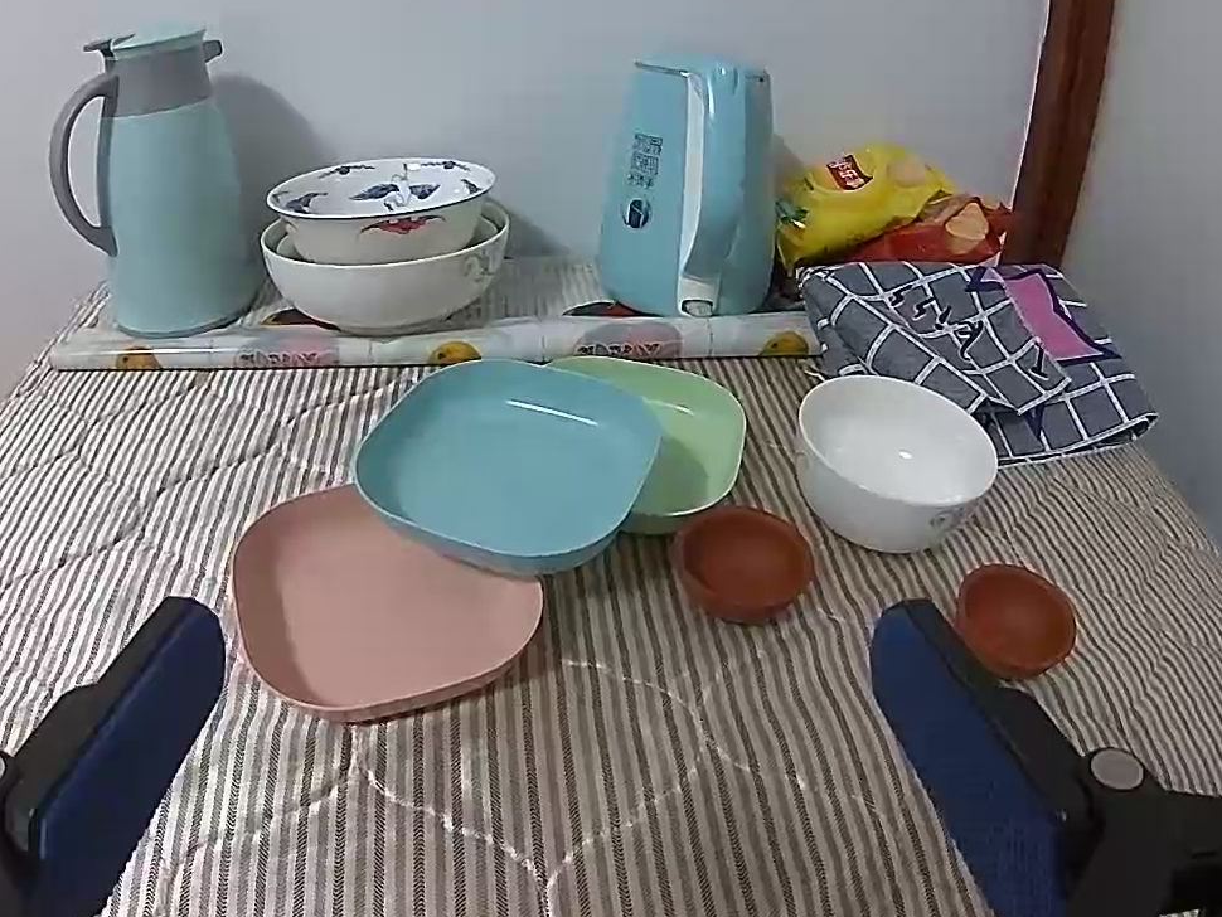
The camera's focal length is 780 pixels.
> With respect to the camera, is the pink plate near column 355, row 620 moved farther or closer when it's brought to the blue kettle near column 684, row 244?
Farther.
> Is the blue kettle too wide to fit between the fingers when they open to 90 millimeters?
Yes.
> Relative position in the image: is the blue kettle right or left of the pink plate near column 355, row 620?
Right.
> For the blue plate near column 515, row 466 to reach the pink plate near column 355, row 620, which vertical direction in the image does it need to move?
Down.
